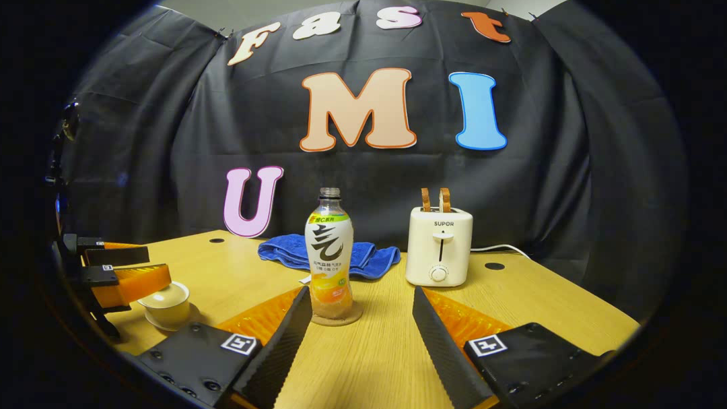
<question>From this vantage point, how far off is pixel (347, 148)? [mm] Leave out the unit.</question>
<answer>675</answer>
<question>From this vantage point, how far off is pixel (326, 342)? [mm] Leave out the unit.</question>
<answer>234</answer>
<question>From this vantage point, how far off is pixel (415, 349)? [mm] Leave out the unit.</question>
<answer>217</answer>
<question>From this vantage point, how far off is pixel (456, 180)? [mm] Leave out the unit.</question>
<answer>606</answer>
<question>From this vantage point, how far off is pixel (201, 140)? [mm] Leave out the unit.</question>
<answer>789</answer>
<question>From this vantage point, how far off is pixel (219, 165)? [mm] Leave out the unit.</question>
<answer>793</answer>
